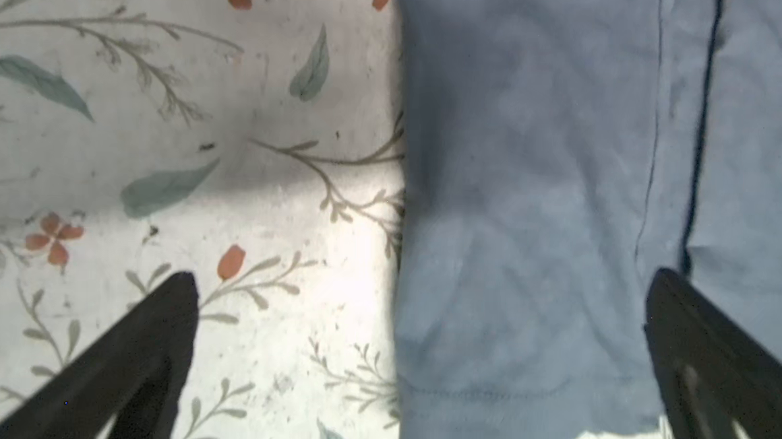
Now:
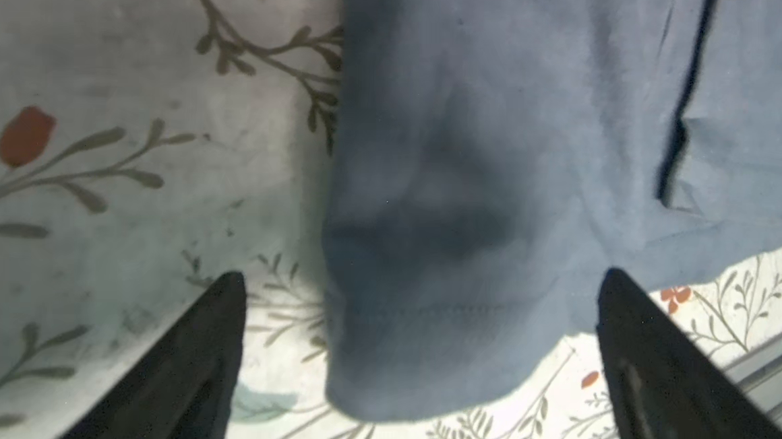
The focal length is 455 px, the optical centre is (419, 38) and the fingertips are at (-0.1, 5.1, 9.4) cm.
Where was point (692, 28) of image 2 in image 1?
[687, 170]
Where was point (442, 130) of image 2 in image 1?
[469, 262]
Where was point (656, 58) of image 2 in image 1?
[645, 201]
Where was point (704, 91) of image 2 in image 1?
[705, 223]
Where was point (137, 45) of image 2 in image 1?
[288, 207]
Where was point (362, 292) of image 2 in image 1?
[417, 375]
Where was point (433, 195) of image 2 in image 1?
[466, 308]
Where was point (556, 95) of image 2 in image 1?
[557, 234]
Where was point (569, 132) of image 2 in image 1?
[572, 262]
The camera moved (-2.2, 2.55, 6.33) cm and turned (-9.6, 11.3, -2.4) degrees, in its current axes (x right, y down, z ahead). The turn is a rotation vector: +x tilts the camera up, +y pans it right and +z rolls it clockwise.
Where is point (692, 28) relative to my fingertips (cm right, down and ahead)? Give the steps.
In image 1: (687, 170)
Lens distortion: small
Without the rotation = (687, 170) rotated by (9.6, -11.3, 2.4) degrees = (567, 91)
Disparity in x = 567 − 692 = -125 px
Pixels from centre = 567 − 419 = 148 px
Depth = (focal length × move right − pixels from centre × move ahead) / disparity = (455 × (-2.2) − 148 × 6.33) / (-125) = (-1001 − 936.84) / (-125) = -1937.84 / (-125) = 15.5 cm
Right of the camera = (x − centre x) × depth / focal length = (692 − 419) × 15.5 / 455 = 9.3 cm
Down from the camera = (y − centre y) × depth / focal length = (28 − 38) × 15.5 / 455 = -0.3 cm
From the fingertips = (right, down, depth) − fingertips = (9.3, -0.3, 15.5) − (-0.1, 5.1, 9.4) = (9.4, -5.4, 6.1) cm
Between the fingers? no
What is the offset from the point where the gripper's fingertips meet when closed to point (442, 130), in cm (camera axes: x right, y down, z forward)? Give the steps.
In image 1: (469, 262)
Lens distortion: small
Without the rotation = (469, 262) rotated by (9.6, -11.3, 2.4) degrees = (371, 173)
Disparity in x = 371 − 442 = -71 px
Pixels from centre = 371 − 419 = -48 px
Depth = (focal length × move right − pixels from centre × move ahead) / disparity = (455 × (-2.2) − (-48) × 6.33) / (-71) = (-1001 − (-303.84)) / (-71) = -697.16 / (-71) = 9.8 cm
Right of the camera ≈ 0.5 cm
Down from the camera ≈ 1.8 cm
From the fingertips = (right, down, depth) − fingertips = (0.5, 1.8, 9.8) − (-0.1, 5.1, 9.4) = (0.6, -3.3, 0.4) cm
Between the fingers? no
